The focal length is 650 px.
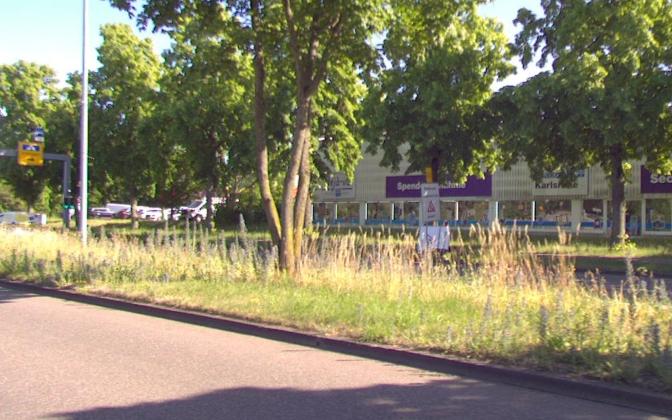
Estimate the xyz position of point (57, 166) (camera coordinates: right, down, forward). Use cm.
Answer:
(-2308, -363, 5846)

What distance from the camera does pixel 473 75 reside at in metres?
28.9

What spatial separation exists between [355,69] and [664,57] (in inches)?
660

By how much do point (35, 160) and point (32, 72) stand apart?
68.4ft

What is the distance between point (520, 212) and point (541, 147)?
10690 mm

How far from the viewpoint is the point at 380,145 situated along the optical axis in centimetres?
2988

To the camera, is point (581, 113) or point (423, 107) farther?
point (423, 107)

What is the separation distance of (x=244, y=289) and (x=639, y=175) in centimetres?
2894

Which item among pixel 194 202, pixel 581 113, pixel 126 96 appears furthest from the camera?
pixel 194 202

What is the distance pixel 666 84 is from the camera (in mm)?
22258

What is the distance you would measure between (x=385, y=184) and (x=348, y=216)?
6994 millimetres

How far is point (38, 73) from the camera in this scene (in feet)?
229

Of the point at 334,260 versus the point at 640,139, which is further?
the point at 640,139

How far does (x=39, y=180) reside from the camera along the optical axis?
2627 inches

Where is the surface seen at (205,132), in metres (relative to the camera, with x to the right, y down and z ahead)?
(-8.61, -5.11, 45.54)

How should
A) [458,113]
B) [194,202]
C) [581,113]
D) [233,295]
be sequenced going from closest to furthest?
[233,295] < [581,113] < [458,113] < [194,202]

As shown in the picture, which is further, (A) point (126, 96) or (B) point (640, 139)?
(A) point (126, 96)

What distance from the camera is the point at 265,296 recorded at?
9.37 metres

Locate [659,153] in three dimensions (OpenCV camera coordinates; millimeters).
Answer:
(15032, -2563, 28680)

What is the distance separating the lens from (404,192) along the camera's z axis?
149 feet

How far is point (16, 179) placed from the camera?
206 ft

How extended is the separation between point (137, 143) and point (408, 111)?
2811 cm

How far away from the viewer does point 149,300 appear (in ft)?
33.3
